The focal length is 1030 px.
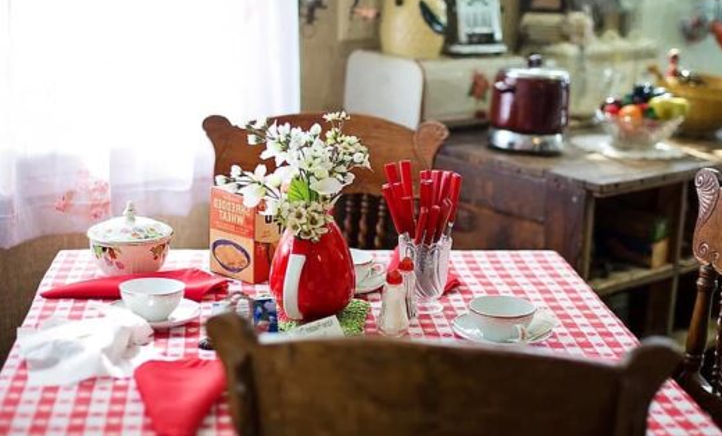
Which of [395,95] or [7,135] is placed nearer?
[7,135]

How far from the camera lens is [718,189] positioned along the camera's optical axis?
1.74 metres

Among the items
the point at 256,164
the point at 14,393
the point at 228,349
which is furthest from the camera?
the point at 256,164

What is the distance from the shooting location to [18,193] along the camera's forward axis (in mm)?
2215

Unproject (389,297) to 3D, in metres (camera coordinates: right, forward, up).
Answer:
(0.04, 1.58, -0.12)

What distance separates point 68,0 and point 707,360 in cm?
200

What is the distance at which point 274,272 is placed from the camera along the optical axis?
1.65 meters

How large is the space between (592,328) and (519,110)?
3.35 feet

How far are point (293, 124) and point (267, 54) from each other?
0.30 meters

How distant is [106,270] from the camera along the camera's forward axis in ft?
5.90

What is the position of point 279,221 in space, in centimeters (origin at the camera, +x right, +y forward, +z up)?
(-12, 157, -1)

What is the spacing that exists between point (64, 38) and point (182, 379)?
1095mm

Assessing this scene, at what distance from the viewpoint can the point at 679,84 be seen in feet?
9.48

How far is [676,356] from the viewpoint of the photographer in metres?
1.00

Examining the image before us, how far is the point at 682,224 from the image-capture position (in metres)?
2.61

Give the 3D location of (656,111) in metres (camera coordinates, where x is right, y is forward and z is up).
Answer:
(0.76, 2.62, 0.27)

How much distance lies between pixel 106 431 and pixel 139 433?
4 centimetres

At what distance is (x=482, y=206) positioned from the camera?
2.57 m

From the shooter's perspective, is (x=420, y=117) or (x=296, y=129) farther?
(x=420, y=117)

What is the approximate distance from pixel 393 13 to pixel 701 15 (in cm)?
135

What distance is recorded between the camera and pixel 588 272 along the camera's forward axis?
93.3 inches

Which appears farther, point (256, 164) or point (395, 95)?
point (395, 95)

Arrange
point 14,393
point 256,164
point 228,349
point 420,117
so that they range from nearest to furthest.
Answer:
point 228,349 → point 14,393 → point 256,164 → point 420,117
